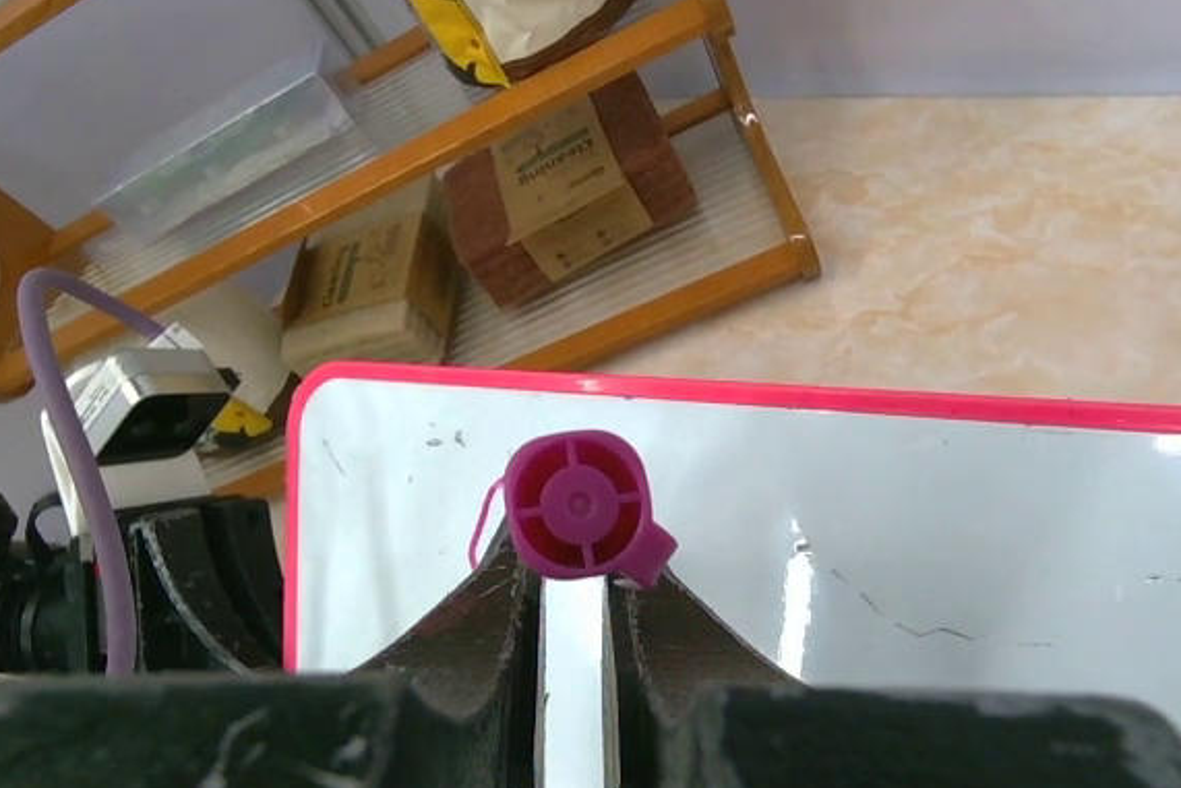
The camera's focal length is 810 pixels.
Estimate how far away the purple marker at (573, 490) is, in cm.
9.7
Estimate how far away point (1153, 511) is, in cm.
16.5
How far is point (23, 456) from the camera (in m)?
0.627
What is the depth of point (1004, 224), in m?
0.432
